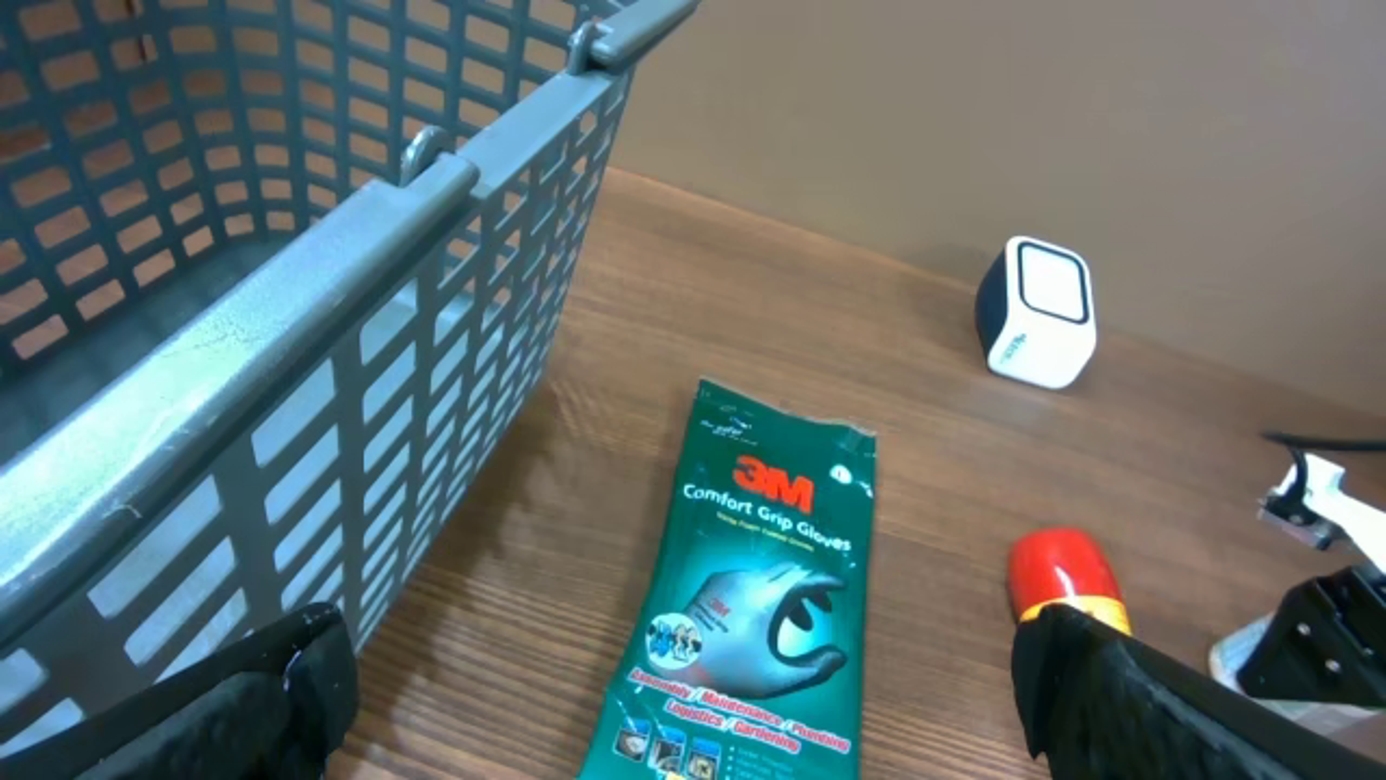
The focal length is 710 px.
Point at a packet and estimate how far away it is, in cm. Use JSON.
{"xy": [733, 692], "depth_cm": 35.7}
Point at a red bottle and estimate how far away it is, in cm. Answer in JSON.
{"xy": [1062, 573], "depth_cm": 43.4}
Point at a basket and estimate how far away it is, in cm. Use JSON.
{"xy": [286, 267], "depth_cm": 11.4}
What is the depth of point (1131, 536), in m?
0.548
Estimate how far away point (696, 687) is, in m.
0.354
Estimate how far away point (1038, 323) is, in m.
0.621
